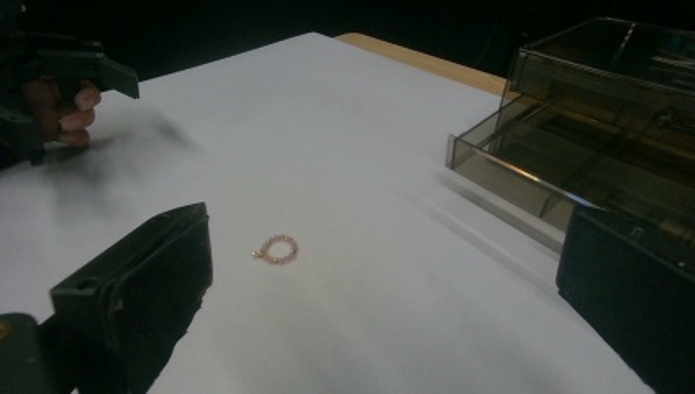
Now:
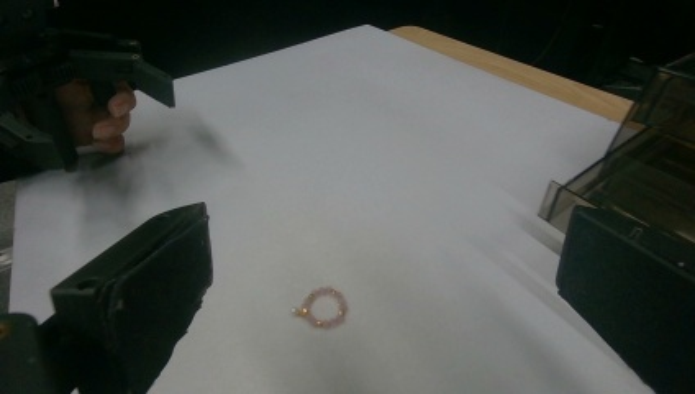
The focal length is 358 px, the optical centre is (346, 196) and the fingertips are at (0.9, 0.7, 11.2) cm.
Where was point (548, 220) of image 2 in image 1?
[452, 169]
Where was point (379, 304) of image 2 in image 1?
[324, 243]
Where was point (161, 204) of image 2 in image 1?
[131, 187]
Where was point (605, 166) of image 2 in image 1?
[497, 128]
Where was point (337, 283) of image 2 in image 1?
[289, 231]
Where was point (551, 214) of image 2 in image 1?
[454, 162]
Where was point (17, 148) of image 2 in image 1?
[2, 131]
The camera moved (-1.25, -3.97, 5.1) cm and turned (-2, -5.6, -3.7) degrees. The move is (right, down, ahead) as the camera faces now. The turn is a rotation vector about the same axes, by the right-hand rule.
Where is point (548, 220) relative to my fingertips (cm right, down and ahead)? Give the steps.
Same point in image 1: (452, 169)
Lens distortion: small
With the camera's turn undone = (452, 169) rotated by (2, 5.6, 3.7) degrees = (494, 164)
Disparity in y = 164 − 220 = -56 px
Pixels from centre = 164 − 196 = -32 px
Depth = (focal length × move down − pixels from centre × move ahead) / disparity = (358 × (-3.97) − (-32) × 5.1) / (-56) = (-1421.26 − (-163.2)) / (-56) = -1258.06 / (-56) = 22.5 cm
Right of the camera = (x − centre x) × depth / focal length = (548 − 346) × 22.5 / 358 = 12.7 cm
Down from the camera = (y − centre y) × depth / focal length = (220 − 196) × 22.5 / 358 = 1.5 cm
From the fingertips = (right, down, depth) − fingertips = (12.7, 1.5, 22.5) − (0.9, 0.7, 11.2) = (11.8, 0.8, 11.3) cm
Would closing now pinch that exact spot? no
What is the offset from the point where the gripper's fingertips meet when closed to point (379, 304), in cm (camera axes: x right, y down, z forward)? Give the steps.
Same point in image 1: (324, 243)
Lens distortion: small
With the camera's turn undone = (324, 243) rotated by (2, 5.6, 3.7) degrees = (356, 230)
Disparity in y = 230 − 304 = -74 px
Pixels from centre = 230 − 196 = 34 px
Depth = (focal length × move down − pixels from centre × move ahead) / disparity = (358 × (-3.97) − 34 × 5.1) / (-74) = (-1421.26 − 173.4) / (-74) = -1594.66 / (-74) = 21.5 cm
Right of the camera = (x − centre x) × depth / focal length = (379 − 346) × 21.5 / 358 = 2.0 cm
Down from the camera = (y − centre y) × depth / focal length = (304 − 196) × 21.5 / 358 = 6.5 cm
From the fingertips = (right, down, depth) − fingertips = (2.0, 6.5, 21.5) − (0.9, 0.7, 11.2) = (1.1, 5.8, 10.3) cm
Would closing now pinch that exact spot? no
